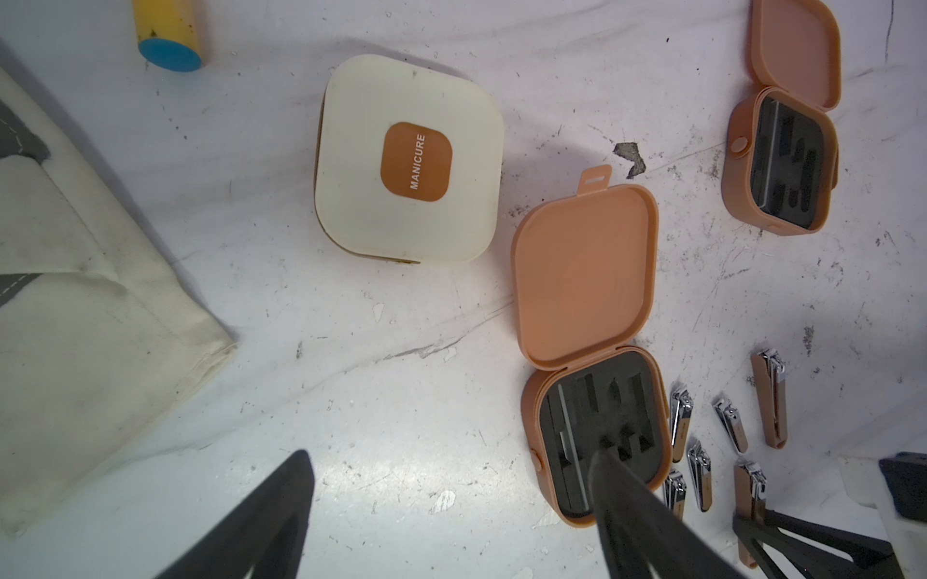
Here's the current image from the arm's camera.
> i wonder if the closed cream case at x=409, y=160 is wider than 2.7 in
(A) No
(B) Yes
B
> Estimate how far the closed cream case at x=409, y=160 lies from the open brown case at x=584, y=281 in the physical scene.
(A) 5.3 in
(B) 3.8 in
A
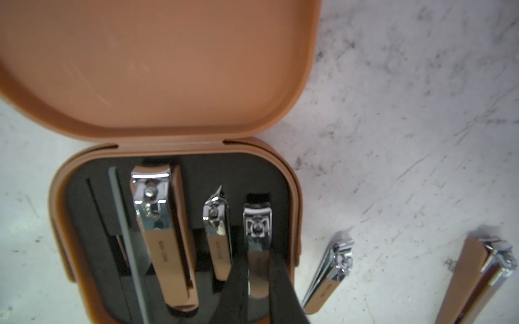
> Estimate how far the slant-nosed clipper at x=216, y=233 lies from the small loose clipper at x=328, y=275 in the physical scene.
(A) 5.5 in
(B) 2.9 in
B
